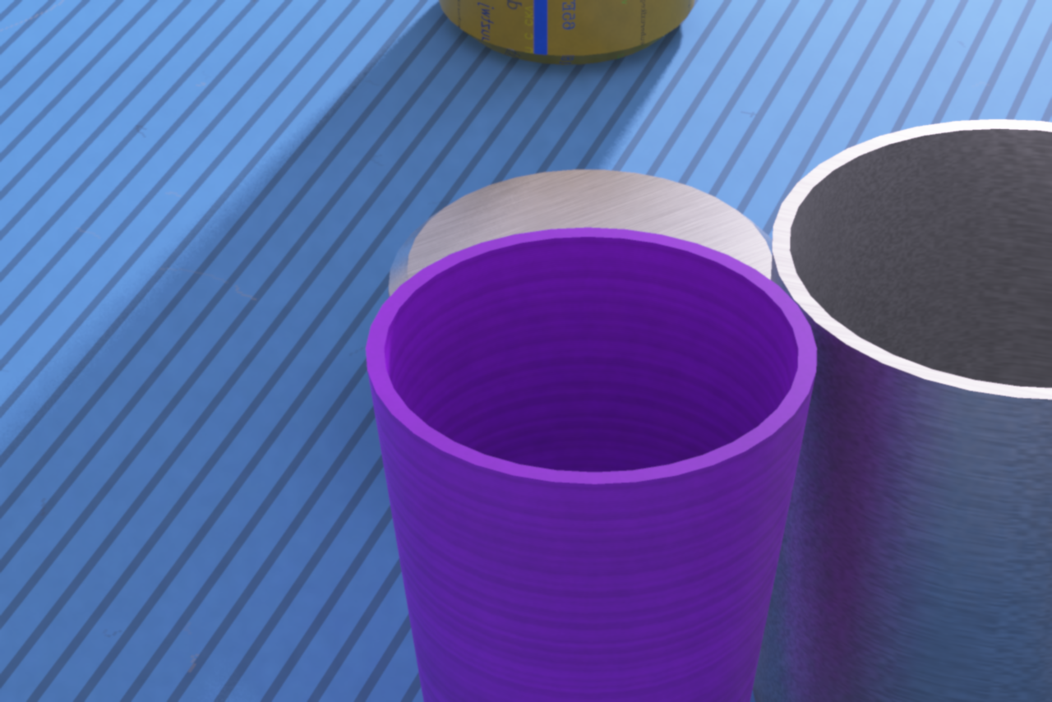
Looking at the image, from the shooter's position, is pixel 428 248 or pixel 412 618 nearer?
pixel 412 618

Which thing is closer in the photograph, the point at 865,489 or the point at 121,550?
the point at 865,489

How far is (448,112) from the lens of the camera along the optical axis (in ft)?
2.559

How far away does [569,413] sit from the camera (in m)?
0.560

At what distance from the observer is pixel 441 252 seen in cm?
66.2

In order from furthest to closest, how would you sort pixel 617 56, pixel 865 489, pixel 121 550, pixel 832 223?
pixel 617 56 > pixel 121 550 > pixel 832 223 > pixel 865 489

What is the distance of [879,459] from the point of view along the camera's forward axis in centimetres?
53.0

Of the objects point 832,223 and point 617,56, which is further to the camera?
point 617,56

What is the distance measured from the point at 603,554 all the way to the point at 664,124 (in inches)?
11.58

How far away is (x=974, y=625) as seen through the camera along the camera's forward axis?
54.0 cm

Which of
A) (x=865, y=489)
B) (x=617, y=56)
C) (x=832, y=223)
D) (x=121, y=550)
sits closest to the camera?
(x=865, y=489)

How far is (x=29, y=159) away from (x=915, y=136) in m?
0.265

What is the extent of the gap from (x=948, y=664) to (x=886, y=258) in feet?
0.282

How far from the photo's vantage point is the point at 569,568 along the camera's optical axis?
1.633 feet

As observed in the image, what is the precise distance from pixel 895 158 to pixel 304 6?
28.1cm

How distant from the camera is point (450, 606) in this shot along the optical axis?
0.516 metres

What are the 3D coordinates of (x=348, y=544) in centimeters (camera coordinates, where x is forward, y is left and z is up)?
(63.7, 3.6, -3.9)

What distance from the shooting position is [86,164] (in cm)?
75.9

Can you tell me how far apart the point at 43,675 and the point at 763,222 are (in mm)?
221

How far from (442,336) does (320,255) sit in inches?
7.50

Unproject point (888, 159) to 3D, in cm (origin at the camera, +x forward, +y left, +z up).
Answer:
(58.0, -6.7, 3.5)

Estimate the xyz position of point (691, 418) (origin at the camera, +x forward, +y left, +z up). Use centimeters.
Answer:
(55.3, -2.9, -1.2)

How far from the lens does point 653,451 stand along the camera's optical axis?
1.840ft
